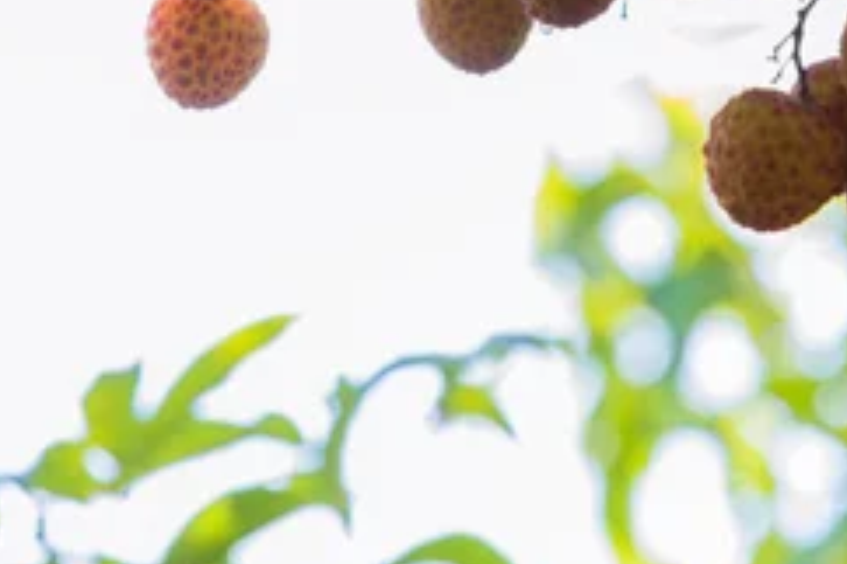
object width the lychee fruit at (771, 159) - 32 millimeters.
